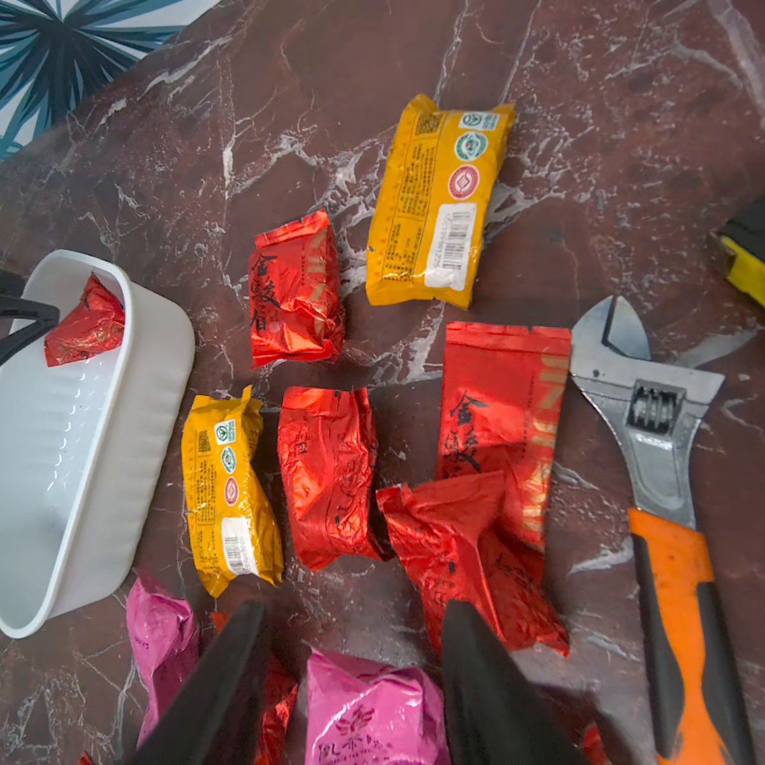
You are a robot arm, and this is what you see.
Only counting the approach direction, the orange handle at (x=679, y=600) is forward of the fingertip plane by 0.045 meters.
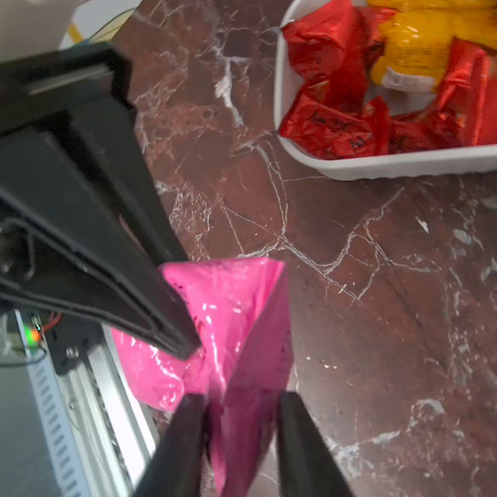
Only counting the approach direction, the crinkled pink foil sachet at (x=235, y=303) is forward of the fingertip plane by 0.011 meters.
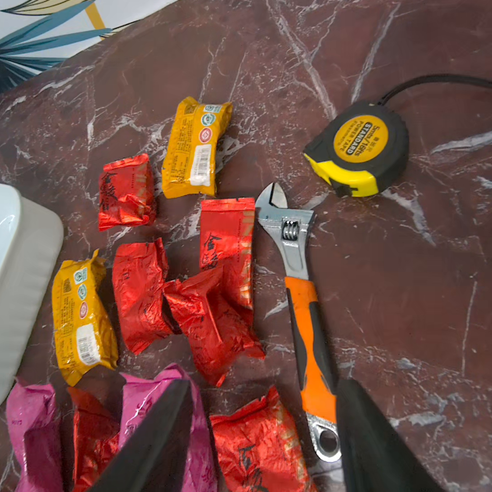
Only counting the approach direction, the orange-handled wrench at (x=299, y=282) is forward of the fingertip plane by 0.139 meters.
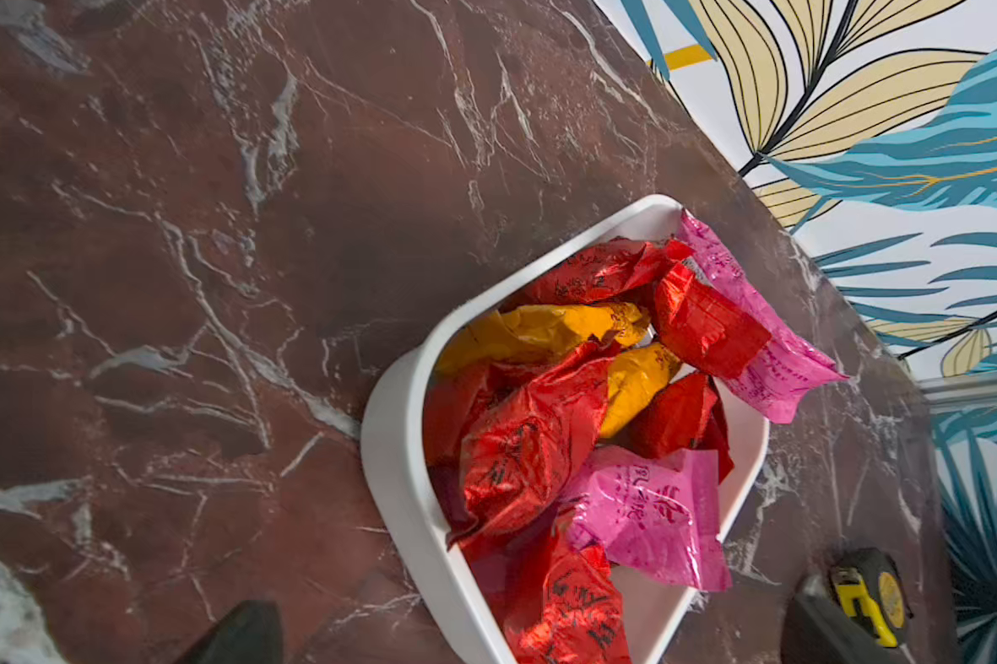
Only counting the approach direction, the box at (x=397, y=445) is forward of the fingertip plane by 0.090 meters.
